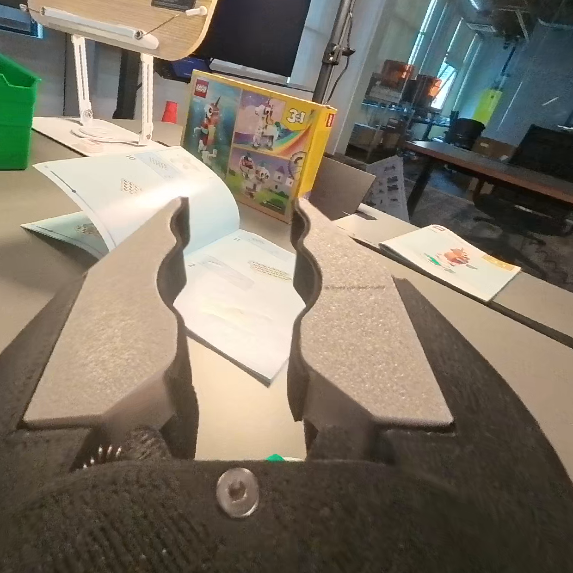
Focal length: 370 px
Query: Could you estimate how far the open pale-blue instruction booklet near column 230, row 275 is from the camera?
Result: 0.313 meters
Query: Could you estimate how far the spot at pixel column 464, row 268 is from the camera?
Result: 0.491 meters
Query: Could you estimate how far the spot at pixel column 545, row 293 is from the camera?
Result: 0.497 meters
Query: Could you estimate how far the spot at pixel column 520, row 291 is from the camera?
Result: 0.478 meters
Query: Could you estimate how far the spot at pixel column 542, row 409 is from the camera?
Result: 0.295 meters
